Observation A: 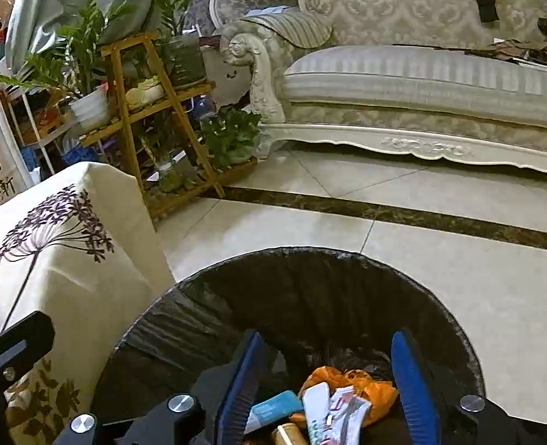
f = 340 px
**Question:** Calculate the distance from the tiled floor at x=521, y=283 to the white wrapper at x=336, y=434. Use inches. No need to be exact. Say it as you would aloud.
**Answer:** thirty-six inches

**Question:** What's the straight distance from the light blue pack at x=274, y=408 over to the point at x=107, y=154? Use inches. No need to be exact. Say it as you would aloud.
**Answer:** sixty-one inches

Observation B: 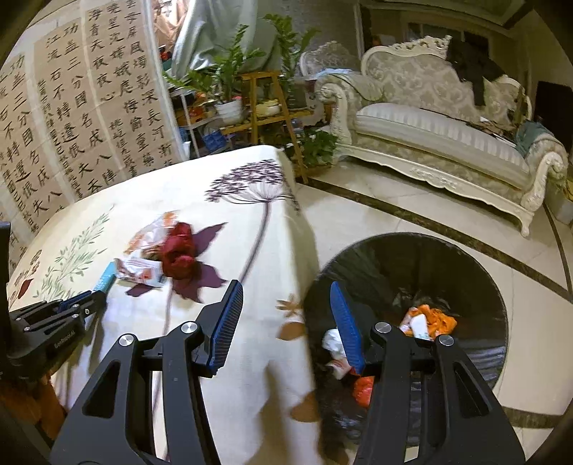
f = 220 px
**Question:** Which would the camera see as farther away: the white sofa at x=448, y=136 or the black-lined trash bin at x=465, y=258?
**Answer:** the white sofa

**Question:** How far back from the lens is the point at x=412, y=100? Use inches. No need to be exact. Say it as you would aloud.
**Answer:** fifty-five inches

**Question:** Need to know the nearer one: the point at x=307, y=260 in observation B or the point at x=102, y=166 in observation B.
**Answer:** the point at x=307, y=260 in observation B

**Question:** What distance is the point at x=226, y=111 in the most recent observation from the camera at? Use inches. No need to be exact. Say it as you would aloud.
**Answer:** forty-two inches

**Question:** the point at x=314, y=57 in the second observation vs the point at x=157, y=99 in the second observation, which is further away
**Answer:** the point at x=314, y=57 in the second observation

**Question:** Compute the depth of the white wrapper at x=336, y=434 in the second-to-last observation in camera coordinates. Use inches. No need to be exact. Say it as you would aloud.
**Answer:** eight inches

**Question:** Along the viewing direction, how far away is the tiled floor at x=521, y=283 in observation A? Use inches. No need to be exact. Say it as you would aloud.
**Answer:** thirty-two inches

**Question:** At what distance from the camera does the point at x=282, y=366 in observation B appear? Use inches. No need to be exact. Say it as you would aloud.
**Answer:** five inches

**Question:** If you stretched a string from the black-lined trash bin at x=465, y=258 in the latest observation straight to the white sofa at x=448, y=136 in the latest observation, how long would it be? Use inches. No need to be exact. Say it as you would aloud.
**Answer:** forty-six inches

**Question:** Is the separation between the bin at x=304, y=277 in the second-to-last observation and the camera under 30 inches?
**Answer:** yes

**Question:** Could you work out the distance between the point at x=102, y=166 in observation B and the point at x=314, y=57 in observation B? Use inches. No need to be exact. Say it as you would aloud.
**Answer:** one hundred sixteen inches

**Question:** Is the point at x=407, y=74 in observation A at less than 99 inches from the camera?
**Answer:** yes

